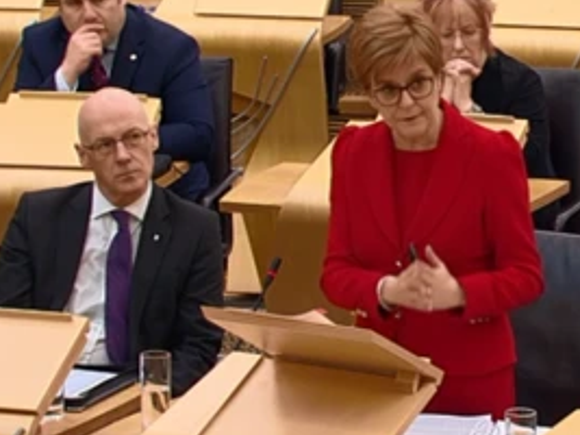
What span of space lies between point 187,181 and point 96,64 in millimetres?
299

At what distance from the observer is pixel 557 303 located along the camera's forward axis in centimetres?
625

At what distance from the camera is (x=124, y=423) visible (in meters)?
5.61

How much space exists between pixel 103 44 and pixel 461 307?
2884mm

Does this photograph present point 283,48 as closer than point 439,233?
No

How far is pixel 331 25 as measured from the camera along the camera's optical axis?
33.1 feet

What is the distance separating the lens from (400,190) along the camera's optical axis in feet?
18.6

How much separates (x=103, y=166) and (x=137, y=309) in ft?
0.88

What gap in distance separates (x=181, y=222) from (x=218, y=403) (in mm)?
1139

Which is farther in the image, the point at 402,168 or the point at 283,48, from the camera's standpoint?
the point at 283,48

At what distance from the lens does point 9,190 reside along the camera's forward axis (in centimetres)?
800

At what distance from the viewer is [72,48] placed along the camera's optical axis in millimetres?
8236

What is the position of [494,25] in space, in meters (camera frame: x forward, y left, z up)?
(9.49, -0.47, 0.44)

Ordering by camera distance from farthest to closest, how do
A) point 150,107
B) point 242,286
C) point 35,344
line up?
point 242,286 > point 150,107 > point 35,344

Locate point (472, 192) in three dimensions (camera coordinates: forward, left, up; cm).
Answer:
(557, -25, 3)

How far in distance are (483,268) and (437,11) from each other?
2.32 metres

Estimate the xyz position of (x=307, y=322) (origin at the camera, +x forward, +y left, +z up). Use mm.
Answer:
(4915, -21, -125)

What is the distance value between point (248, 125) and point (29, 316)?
174 inches

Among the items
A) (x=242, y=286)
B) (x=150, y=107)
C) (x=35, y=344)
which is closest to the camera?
(x=35, y=344)

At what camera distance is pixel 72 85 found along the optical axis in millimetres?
8314

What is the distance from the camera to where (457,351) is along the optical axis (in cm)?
567

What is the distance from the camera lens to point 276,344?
5183mm

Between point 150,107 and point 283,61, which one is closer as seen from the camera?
point 150,107
